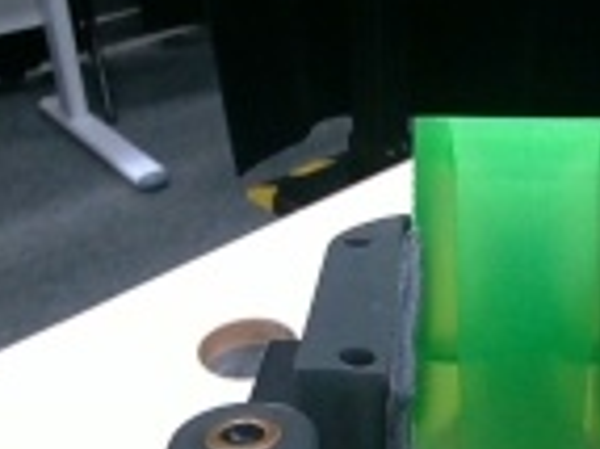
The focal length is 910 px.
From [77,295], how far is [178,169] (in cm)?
44.3

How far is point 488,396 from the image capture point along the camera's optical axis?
0.304 feet

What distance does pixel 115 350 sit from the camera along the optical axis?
0.47 m

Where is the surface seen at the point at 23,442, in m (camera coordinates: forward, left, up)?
(0.417, 0.119, -0.096)

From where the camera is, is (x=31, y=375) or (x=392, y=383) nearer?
(x=392, y=383)

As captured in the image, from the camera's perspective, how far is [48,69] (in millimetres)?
2382

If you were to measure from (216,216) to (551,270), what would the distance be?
5.514 ft

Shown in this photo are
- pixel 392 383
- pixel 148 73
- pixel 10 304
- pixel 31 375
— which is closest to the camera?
pixel 392 383

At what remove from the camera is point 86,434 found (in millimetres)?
417

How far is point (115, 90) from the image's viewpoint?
228.1 centimetres

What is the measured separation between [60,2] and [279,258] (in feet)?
4.99

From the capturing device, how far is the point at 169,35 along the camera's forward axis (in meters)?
2.57

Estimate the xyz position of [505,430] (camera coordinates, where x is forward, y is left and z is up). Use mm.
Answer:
(93, -22, -22)

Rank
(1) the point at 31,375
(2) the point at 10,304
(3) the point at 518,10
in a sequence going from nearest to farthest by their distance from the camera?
(1) the point at 31,375, (3) the point at 518,10, (2) the point at 10,304

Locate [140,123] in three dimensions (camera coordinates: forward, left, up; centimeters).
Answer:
(212.3, 34.5, 22.4)

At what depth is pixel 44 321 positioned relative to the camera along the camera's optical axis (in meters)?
1.50

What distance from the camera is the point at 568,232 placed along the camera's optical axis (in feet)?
0.29

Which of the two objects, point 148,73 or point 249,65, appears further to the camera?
point 148,73

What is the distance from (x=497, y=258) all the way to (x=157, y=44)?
2.54 m

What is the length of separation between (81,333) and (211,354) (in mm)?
70

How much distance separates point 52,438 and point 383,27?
46.35 inches

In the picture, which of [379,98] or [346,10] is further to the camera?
[346,10]

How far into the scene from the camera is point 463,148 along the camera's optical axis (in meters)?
0.09
